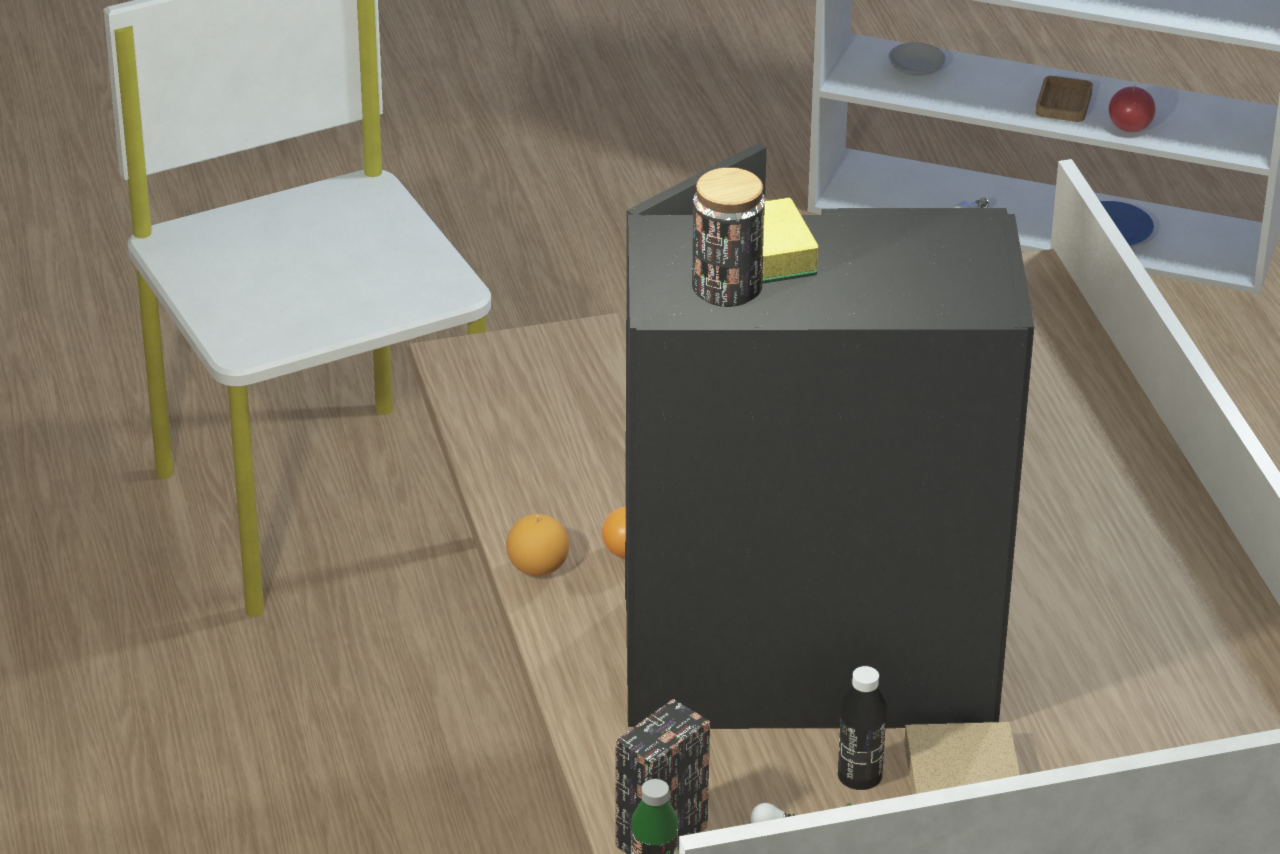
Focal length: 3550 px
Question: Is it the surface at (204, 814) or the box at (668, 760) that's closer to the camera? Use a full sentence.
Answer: In this photo, of the surface at (204, 814) and the box at (668, 760), the one closer to the camera is the box at (668, 760).

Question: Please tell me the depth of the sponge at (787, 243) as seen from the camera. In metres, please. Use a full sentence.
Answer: The sponge at (787, 243) lies at roughly 3.99 meters from the camera.

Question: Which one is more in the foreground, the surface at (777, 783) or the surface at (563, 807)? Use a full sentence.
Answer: Looking at the surface at (777, 783) and the surface at (563, 807), what sits nearer the lens is the surface at (777, 783).

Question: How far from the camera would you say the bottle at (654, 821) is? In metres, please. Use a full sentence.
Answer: The distance from the camera to the bottle at (654, 821) is 3.97 meters.

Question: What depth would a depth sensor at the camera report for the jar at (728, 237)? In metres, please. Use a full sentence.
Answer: The camera is separated from the jar at (728, 237) by 3.89 meters.

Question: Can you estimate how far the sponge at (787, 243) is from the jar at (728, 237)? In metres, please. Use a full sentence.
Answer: A straight line from the jar at (728, 237) to the sponge at (787, 243) would be 0.12 meters long.

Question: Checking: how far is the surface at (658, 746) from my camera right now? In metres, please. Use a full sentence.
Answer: The surface at (658, 746) is at a depth of 4.00 meters.

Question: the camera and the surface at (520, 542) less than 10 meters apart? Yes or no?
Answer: Yes.

